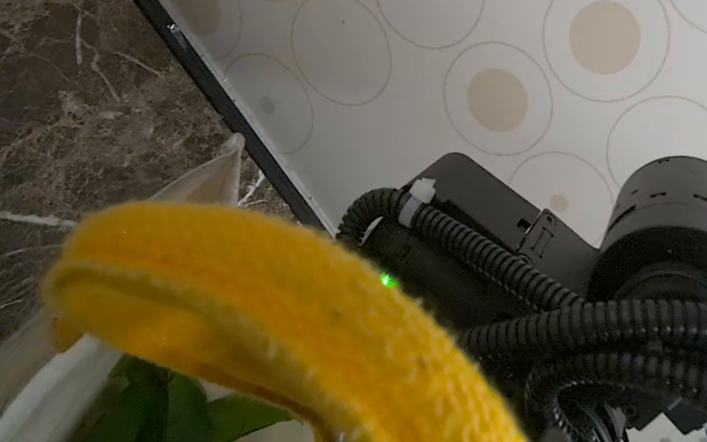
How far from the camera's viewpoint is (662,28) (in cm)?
36.9

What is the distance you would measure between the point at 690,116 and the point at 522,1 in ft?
0.55

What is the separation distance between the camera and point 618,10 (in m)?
0.38

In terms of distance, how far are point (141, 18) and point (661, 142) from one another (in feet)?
1.49

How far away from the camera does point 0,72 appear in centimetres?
43.3

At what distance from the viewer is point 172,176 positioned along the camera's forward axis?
0.49 m

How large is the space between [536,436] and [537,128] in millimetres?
358

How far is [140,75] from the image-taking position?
49.9cm

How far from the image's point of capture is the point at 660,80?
1.276ft

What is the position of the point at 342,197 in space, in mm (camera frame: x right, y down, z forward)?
(-6, -26, 623)

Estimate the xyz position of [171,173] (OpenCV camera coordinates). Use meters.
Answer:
(-0.134, -0.039, 0.487)

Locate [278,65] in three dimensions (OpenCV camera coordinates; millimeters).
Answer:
(-69, -148, 576)

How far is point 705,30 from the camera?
35.3 centimetres

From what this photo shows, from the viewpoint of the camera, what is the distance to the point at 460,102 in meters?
0.49

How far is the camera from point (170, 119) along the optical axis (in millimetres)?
503

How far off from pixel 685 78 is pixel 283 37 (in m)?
0.38

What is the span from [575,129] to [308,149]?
28.8 centimetres
